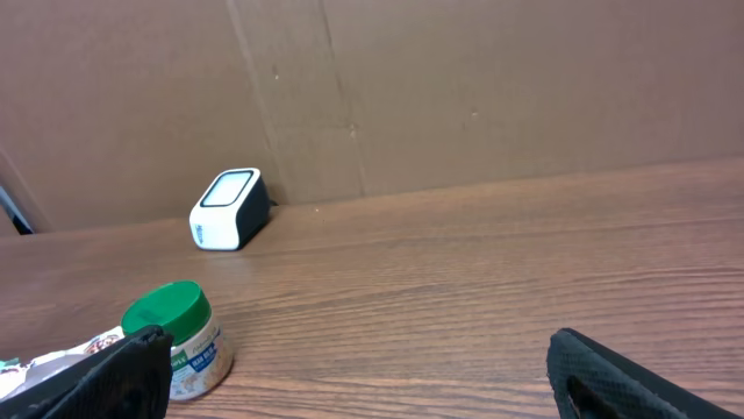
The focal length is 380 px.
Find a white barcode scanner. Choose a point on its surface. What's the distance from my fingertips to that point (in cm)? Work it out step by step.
Where the fingertips would meet: at (367, 346), depth ≈ 9.5 cm
White barcode scanner: at (228, 217), depth ≈ 55.2 cm
Forward = object depth - fingertip depth = 55.2 - 9.5 = 45.7 cm
Right of the fingertips ≈ -20.5 cm
Down from the fingertips ≈ -2.1 cm
Straight-line distance = sqrt(forward^2 + right^2 + down^2) = sqrt(45.7^2 + (-20.5)^2 + (-2.1)^2) = 50.1 cm
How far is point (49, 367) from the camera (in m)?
0.337
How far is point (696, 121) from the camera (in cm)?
51.6
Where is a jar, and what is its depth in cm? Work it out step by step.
Location: (174, 307)
Opposite edges: (150, 292), (213, 386)
Size in the image = sqrt((213 - 150)^2 + (386 - 292)^2) = 113 px
Actual size ≈ 10.0 cm
Depth = focal length * actual size / size in the image = 380 * 10.0 / 113 = 33.6 cm
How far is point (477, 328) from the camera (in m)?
0.338
